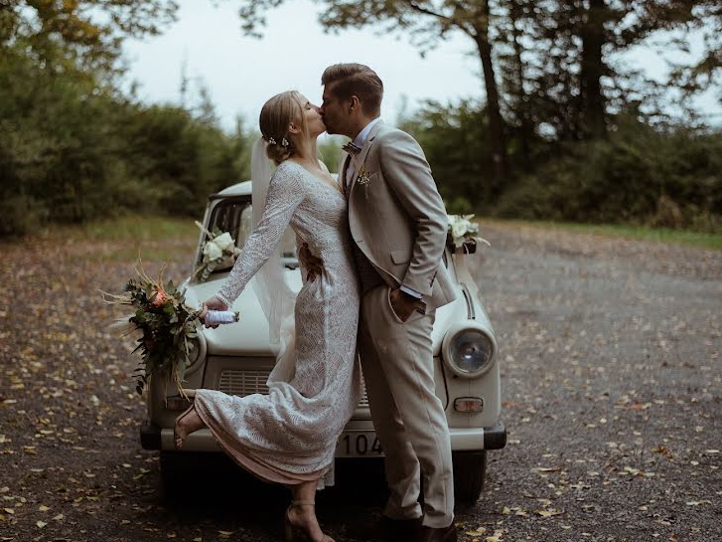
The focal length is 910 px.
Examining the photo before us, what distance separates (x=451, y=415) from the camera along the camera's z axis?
13.9 feet

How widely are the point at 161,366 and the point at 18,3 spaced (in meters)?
13.3

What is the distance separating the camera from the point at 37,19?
16445mm

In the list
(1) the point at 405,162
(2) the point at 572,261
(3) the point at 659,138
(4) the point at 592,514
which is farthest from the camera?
(3) the point at 659,138

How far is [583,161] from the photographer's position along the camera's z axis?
26393 mm

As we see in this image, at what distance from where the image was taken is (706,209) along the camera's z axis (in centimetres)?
2199

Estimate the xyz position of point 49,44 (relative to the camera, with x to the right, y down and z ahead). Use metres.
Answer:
(-6.51, -4.73, 18.71)

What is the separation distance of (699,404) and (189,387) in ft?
13.2

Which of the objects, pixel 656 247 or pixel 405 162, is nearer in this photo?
pixel 405 162

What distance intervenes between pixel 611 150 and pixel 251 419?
74.2 feet

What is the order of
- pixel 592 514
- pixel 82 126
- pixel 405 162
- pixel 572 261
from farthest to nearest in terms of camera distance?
1. pixel 82 126
2. pixel 572 261
3. pixel 592 514
4. pixel 405 162

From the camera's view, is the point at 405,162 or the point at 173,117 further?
the point at 173,117

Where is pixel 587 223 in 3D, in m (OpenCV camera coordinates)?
(6.22, -1.31, 25.14)

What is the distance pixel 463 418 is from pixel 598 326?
6122 millimetres

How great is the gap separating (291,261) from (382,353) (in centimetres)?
173

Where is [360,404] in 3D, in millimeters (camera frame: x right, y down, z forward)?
(-5, 617, 4211)

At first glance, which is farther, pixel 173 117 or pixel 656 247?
pixel 173 117

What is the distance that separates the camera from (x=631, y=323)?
33.2 ft

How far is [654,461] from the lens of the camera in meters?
5.26

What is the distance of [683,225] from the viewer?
22.0 metres

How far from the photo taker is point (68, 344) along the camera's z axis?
864cm

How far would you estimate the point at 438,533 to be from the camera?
148 inches

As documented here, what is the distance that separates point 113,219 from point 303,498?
18756mm
